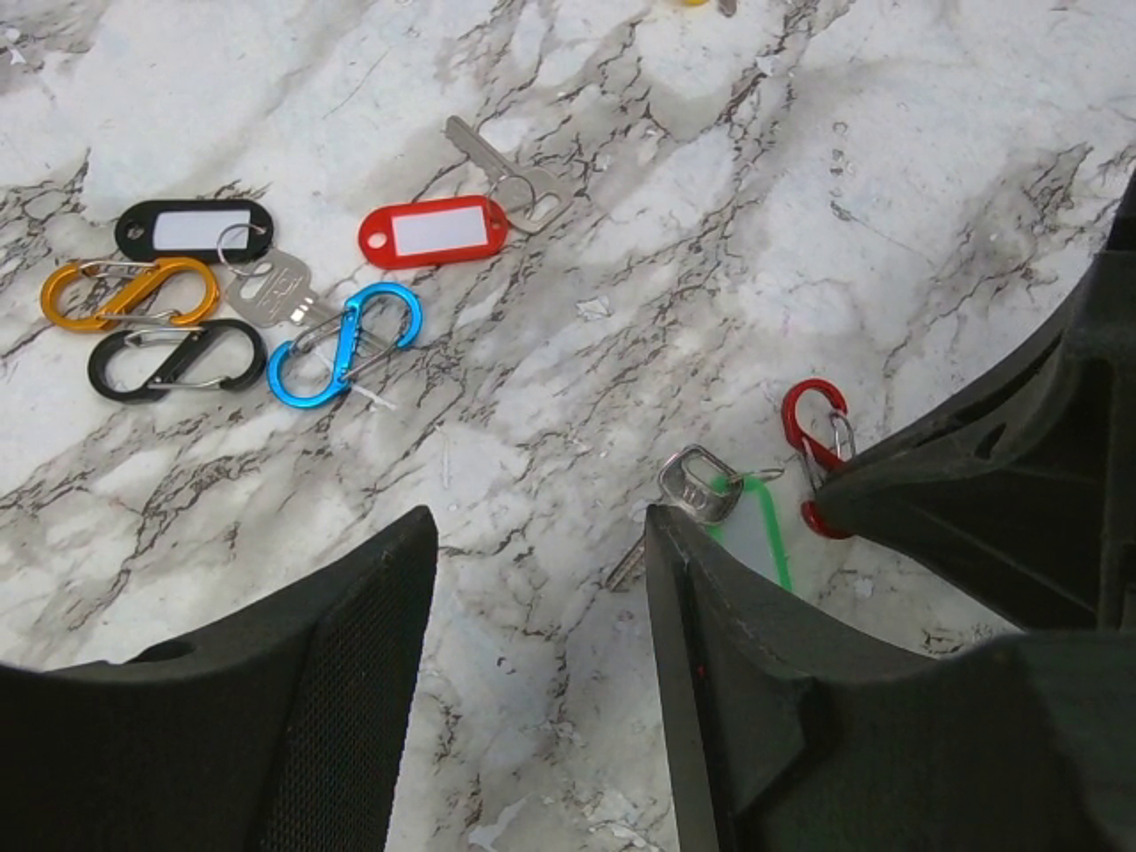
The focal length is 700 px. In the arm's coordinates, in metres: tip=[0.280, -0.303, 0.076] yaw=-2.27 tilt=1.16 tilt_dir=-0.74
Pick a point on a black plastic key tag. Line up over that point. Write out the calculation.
Black plastic key tag: pixel (155, 229)
Going straight down, the gripper lands at: (530, 556)
Gap right in the picture ≈ -0.121 m
Gap up in the picture ≈ 0.101 m
Picture right, in the arm's axes = (cos(yaw), sin(yaw)) = (cos(-2.27), sin(-2.27)) = (-0.644, -0.765)
Picture up, in the arm's axes = (-sin(yaw), cos(yaw)) = (0.765, -0.644)
Move = gap right · picture right + gap up · picture up = -0.121 · (-0.644, -0.765) + 0.101 · (0.765, -0.644) = (0.155, 0.028) m
Goal = tip + move = (0.280, -0.303) + (0.155, 0.028) = (0.435, -0.275) m
Distance to move = √(0.155² + 0.028²) = 0.158 m
Already lined up (within 0.02 m)? 0.158 ≥ 0.02, so no
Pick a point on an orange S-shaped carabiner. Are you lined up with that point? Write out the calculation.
Orange S-shaped carabiner: pixel (155, 274)
Going straight down, the gripper lands at: (530, 556)
Gap right in the picture ≈ -0.117 m
Gap up in the picture ≈ 0.083 m
Picture right, in the arm's axes = (cos(yaw), sin(yaw)) = (cos(-2.27), sin(-2.27)) = (-0.644, -0.765)
Picture up, in the arm's axes = (-sin(yaw), cos(yaw)) = (0.765, -0.644)
Move = gap right · picture right + gap up · picture up = -0.117 · (-0.644, -0.765) + 0.083 · (0.765, -0.644) = (0.139, 0.036) m
Goal = tip + move = (0.280, -0.303) + (0.139, 0.036) = (0.419, -0.267) m
Distance to move = √(0.139² + 0.036²) = 0.144 m
Lined up (within 0.02 m)? 0.144 ≥ 0.02, so no
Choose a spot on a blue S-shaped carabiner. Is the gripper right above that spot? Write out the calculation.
Blue S-shaped carabiner: pixel (352, 309)
Going straight down, the gripper lands at: (530, 556)
Gap right in the picture ≈ -0.056 m
Gap up in the picture ≈ 0.073 m
Picture right, in the arm's axes = (cos(yaw), sin(yaw)) = (cos(-2.27), sin(-2.27)) = (-0.644, -0.765)
Picture up, in the arm's axes = (-sin(yaw), cos(yaw)) = (0.765, -0.644)
Move = gap right · picture right + gap up · picture up = -0.056 · (-0.644, -0.765) + 0.073 · (0.765, -0.644) = (0.092, -0.004) m
Goal = tip + move = (0.280, -0.303) + (0.092, -0.004) = (0.372, -0.307) m
Distance to move = √(0.092² + (-0.004)²) = 0.092 m
Lined up (within 0.02 m)? 0.092 ≥ 0.02, so no
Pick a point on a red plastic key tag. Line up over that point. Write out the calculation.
Red plastic key tag: pixel (451, 229)
Going straight down, the gripper lands at: (530, 556)
Gap right in the picture ≈ -0.027 m
Gap up in the picture ≈ 0.105 m
Picture right, in the arm's axes = (cos(yaw), sin(yaw)) = (cos(-2.27), sin(-2.27)) = (-0.644, -0.765)
Picture up, in the arm's axes = (-sin(yaw), cos(yaw)) = (0.765, -0.644)
Move = gap right · picture right + gap up · picture up = -0.027 · (-0.644, -0.765) + 0.105 · (0.765, -0.644) = (0.098, -0.047) m
Goal = tip + move = (0.280, -0.303) + (0.098, -0.047) = (0.378, -0.350) m
Distance to move = √(0.098² + (-0.047)²) = 0.109 m
Already lined up (within 0.02 m)? 0.109 ≥ 0.02, so no
